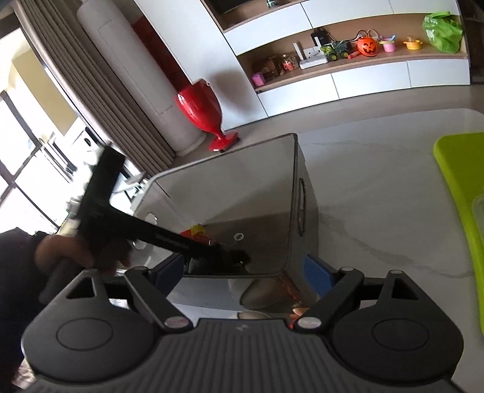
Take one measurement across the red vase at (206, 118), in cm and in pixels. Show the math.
Real size ~ 21.6 cm
Opposite edges: (194, 125), (221, 110)
Size in the image = sqrt((221 - 194)**2 + (125 - 110)**2) = 31 px
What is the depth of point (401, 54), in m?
0.969
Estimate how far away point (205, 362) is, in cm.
4.3
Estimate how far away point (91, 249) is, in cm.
18.6
